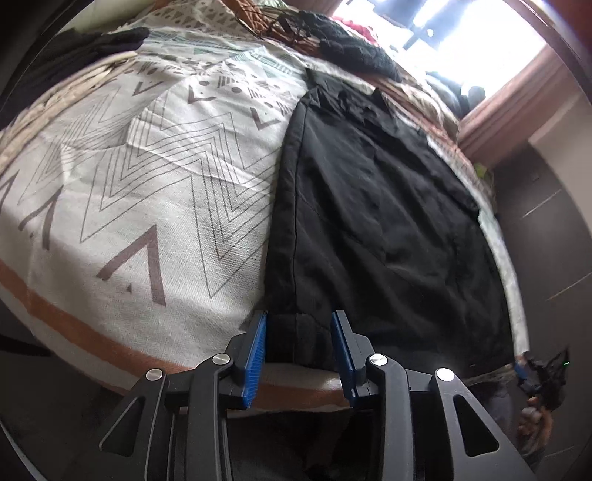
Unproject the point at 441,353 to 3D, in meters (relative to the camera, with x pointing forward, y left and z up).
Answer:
(0.172, -0.138, -0.091)

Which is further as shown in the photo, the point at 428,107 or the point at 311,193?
the point at 428,107

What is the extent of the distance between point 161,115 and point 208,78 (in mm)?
126

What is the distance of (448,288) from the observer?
0.701 ft

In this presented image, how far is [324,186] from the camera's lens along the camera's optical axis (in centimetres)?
18.9

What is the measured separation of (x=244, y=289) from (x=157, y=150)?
0.397ft

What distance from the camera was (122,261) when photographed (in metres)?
0.092

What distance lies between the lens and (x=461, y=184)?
498 millimetres

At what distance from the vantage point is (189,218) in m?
0.125

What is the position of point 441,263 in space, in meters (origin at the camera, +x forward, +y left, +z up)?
(0.233, -0.171, -0.007)

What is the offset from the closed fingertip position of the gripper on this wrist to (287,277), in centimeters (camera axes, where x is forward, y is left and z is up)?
(-0.2, 0.5, 2.3)

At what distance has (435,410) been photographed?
0.171 ft

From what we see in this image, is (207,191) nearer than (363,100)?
Yes

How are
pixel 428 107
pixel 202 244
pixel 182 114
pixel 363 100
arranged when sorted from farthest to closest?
pixel 428 107 > pixel 363 100 > pixel 182 114 > pixel 202 244

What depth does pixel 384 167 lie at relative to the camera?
11.01 inches

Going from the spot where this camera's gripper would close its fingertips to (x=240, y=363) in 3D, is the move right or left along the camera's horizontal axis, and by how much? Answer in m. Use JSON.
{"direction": "left", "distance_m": 0.020}

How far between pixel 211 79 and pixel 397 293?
32.6 centimetres

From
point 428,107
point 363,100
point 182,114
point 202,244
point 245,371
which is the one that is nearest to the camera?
point 245,371

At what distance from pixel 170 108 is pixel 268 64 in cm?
34.9

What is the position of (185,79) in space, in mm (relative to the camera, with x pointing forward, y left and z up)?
(184, 132, 210)

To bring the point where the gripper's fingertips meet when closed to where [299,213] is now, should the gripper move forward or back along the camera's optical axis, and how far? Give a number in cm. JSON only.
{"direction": "forward", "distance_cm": 2.9}

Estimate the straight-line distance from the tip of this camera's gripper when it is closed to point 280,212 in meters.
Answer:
0.071

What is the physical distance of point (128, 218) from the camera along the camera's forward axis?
10.2 cm

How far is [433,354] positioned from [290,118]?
0.299 metres

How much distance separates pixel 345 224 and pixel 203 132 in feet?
0.477

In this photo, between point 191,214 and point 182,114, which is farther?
point 182,114

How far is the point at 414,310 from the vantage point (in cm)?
17.4
